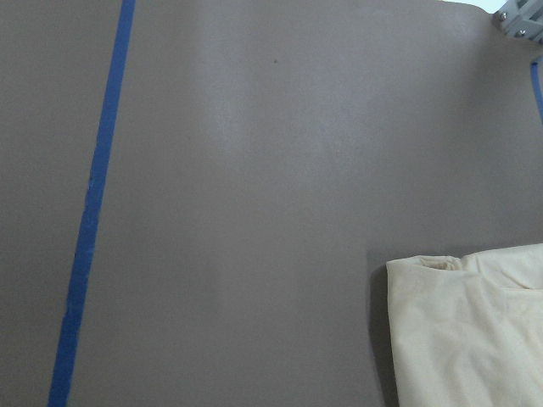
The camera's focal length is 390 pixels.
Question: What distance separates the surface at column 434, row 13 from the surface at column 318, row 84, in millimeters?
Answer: roughly 171mm

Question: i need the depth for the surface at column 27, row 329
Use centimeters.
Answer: Somewhere near 22cm.

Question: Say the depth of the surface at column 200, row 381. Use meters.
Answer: 0.23m from the camera.

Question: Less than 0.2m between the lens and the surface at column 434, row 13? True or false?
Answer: False

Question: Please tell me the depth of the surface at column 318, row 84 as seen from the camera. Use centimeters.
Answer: Around 33cm.

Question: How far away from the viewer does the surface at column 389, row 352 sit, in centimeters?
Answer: Its depth is about 27cm.

